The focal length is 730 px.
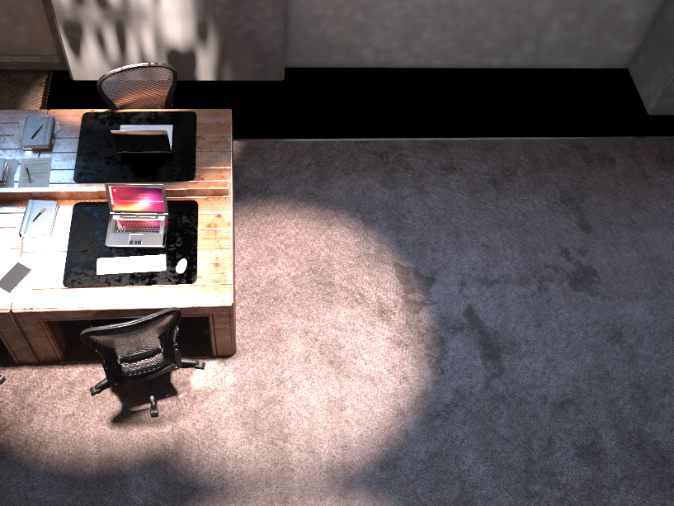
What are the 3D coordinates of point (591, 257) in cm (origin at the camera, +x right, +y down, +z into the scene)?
(208, 3, 604)

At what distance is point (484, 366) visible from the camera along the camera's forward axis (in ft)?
17.7

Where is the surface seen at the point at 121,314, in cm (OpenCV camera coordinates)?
(-138, 39, 465)

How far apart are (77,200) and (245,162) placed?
1.68 m

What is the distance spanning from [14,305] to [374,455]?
253 centimetres

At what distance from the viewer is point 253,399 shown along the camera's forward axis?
509 cm

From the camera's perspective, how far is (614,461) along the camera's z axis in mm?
5079

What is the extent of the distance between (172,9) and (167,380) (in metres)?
3.02

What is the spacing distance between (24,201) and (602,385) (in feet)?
14.1

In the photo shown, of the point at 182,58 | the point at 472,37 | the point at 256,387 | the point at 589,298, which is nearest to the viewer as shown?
the point at 256,387

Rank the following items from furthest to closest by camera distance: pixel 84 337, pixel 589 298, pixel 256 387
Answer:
pixel 589 298, pixel 256 387, pixel 84 337

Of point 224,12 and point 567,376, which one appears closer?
point 567,376

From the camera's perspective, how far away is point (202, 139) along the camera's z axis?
5.42 m

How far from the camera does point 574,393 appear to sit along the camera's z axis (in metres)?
5.33

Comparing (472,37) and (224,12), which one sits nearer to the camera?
(224,12)

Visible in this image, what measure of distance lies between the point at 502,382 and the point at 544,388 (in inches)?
11.9

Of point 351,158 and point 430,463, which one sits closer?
point 430,463

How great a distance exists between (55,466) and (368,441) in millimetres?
2060

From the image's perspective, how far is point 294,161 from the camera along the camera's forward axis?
6.34 meters

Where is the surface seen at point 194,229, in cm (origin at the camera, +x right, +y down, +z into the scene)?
(-97, -16, 495)

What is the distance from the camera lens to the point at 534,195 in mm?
6360

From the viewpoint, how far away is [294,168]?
630 cm

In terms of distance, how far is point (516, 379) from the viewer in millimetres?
5366
